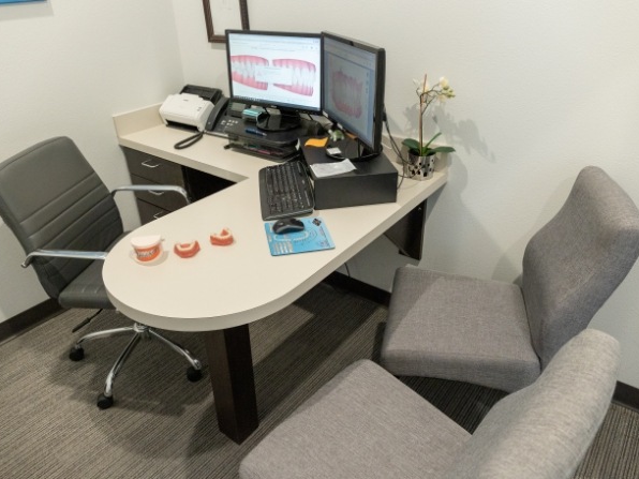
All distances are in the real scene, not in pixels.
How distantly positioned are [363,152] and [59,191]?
3.84 ft

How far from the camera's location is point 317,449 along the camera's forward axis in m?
1.12

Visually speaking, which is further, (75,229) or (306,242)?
(75,229)

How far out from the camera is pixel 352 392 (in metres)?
1.26

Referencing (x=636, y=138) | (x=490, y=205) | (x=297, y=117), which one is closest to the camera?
(x=636, y=138)

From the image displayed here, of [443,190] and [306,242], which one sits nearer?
[306,242]

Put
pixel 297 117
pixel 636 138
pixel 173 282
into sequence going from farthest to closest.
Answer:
pixel 297 117
pixel 636 138
pixel 173 282

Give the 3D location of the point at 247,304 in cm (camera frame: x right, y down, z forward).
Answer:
(-18, 16, 113)

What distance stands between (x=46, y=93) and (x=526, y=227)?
210cm

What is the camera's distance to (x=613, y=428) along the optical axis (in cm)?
173

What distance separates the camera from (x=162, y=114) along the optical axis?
243cm

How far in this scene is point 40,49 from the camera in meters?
1.98

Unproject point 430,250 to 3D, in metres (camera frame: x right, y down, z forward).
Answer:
(0.49, 0.05, 2.09)

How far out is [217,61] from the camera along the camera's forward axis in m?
2.42

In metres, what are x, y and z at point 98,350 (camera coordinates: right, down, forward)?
(-1.00, 0.50, 2.09)

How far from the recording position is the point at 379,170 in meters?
1.54

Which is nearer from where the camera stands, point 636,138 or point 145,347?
point 636,138

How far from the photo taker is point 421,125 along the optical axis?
1.78 metres

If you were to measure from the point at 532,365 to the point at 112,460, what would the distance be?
1.42 metres

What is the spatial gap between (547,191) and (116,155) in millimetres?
2015

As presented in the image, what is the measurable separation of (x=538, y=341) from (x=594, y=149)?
661mm

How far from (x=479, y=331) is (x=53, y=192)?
63.2 inches

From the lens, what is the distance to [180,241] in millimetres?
1383
